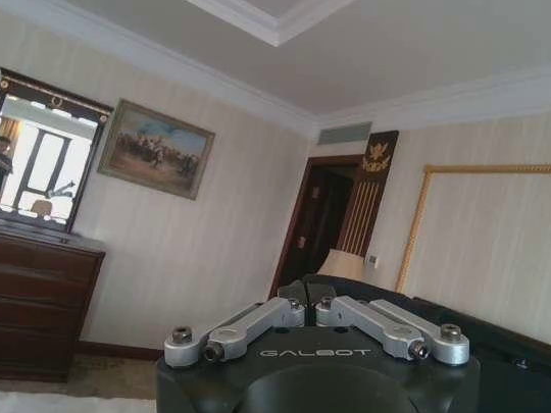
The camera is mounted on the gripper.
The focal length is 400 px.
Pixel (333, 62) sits 104.1 inches from the camera.
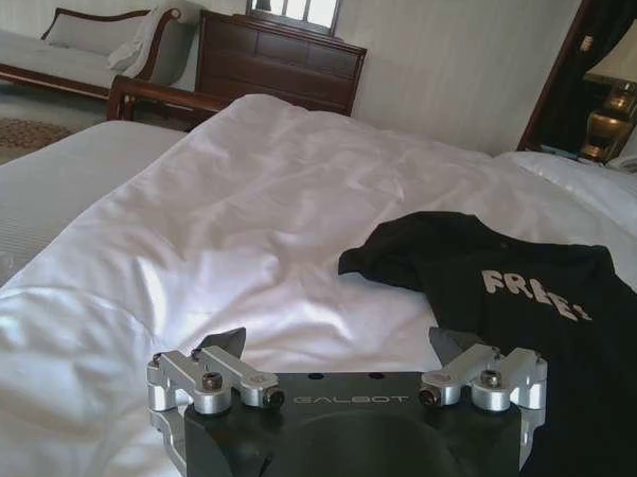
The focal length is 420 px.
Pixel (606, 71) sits 87.1 inches from the camera.
